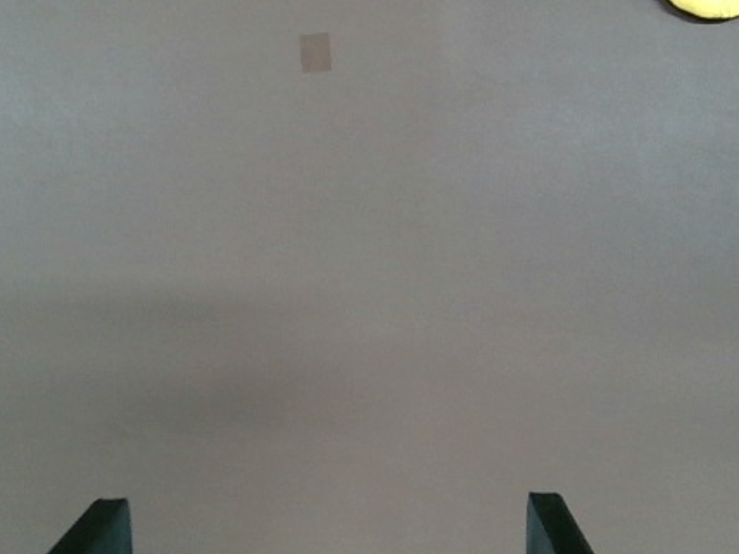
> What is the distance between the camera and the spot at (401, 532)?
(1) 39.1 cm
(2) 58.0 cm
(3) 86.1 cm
(2) 58.0 cm
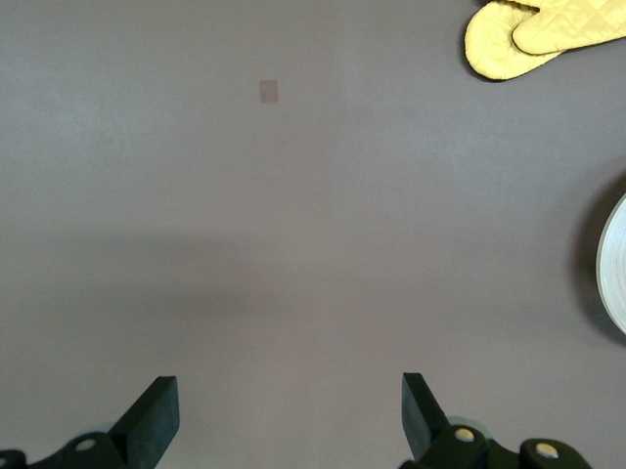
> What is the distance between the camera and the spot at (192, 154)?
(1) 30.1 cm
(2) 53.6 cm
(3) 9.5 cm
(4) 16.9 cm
(2) 53.6 cm
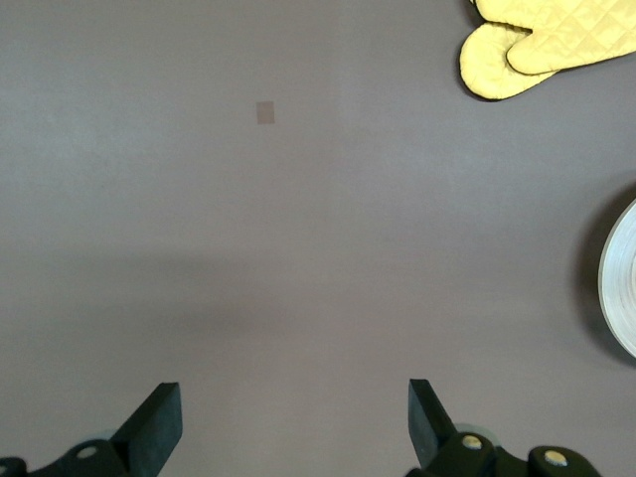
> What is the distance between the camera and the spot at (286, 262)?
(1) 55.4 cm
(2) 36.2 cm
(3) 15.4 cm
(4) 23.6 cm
(1) 55.4 cm
